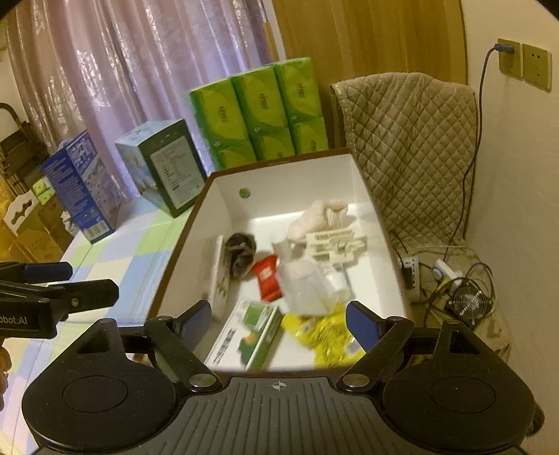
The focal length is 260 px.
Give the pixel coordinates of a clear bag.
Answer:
(307, 289)

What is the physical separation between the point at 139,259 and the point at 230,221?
22.3 centimetres

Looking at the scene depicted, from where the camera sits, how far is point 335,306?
31.3 cm

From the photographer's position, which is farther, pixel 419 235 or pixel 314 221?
pixel 419 235

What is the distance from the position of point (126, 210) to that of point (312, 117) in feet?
1.98

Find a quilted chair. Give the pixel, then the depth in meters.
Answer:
(409, 147), 0.582 meters

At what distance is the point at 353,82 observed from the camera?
0.50 metres

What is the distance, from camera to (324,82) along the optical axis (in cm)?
53.2

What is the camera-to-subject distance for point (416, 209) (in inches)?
27.24

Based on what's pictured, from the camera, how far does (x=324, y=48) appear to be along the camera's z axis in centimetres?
47.9

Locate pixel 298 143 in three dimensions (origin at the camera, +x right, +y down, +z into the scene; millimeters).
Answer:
(40, -209, 529)

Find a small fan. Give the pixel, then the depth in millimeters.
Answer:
[468,303], 546 millimeters

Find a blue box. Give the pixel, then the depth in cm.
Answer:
(80,186), 51.4 cm

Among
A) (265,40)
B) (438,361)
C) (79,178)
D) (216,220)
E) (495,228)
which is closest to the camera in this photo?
(438,361)

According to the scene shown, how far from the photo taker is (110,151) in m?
1.43

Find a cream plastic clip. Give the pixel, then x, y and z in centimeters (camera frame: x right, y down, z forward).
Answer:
(335, 243), at (7.9, 0.2, 36.4)

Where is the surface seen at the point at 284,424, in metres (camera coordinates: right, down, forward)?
(0.001, 0.037, 0.044)

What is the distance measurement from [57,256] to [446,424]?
1593 millimetres

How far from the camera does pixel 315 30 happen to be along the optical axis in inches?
17.69

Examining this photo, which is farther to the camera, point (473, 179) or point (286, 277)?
point (473, 179)

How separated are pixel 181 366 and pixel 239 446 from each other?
0.104ft

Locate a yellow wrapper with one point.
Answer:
[325, 336]

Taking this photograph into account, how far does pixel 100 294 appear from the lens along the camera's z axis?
140mm
